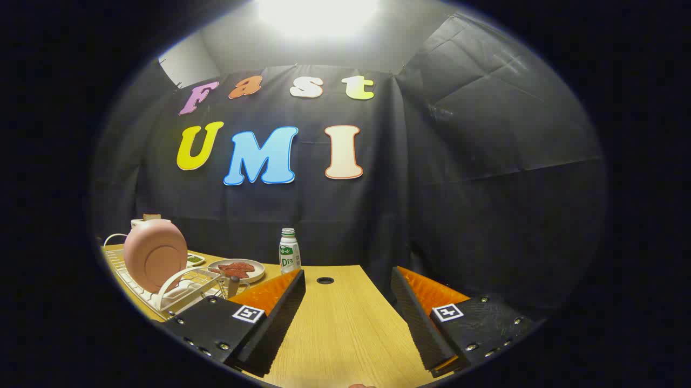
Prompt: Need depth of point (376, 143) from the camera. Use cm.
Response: around 80.0 cm

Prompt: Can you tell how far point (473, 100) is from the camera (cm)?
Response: around 43.4 cm

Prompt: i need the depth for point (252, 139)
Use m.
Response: around 0.707 m

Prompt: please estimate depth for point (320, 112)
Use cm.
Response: around 79.5 cm

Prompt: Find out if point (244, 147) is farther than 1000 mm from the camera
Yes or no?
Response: no

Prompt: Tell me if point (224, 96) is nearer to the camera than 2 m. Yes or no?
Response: yes

